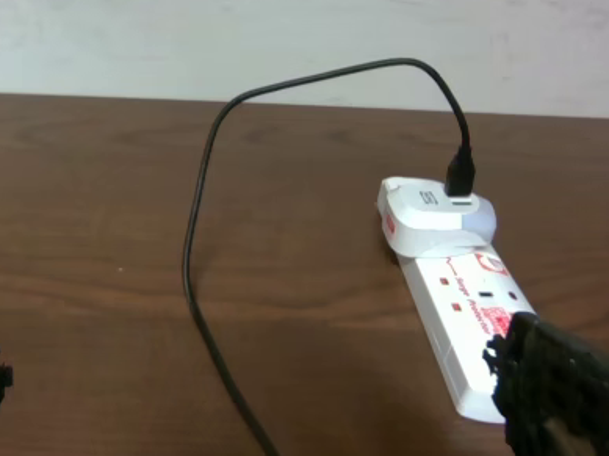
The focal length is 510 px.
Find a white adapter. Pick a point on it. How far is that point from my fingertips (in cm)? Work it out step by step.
Where the fingertips would meet: pixel (233, 367), depth ≈ 9.5 cm
White adapter: pixel (439, 228), depth ≈ 32.6 cm
Ahead = object depth − fingertip depth = 32.6 − 9.5 = 23.1 cm
Right of the fingertips ≈ 13.1 cm
Down from the fingertips ≈ -0.5 cm
Straight-line distance = √(ahead² + right² + down²) = √(23.1² + 13.1² + (-0.5)²) = 26.6 cm
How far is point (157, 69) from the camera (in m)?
0.590
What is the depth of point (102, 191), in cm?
43.9
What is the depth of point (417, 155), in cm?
49.9
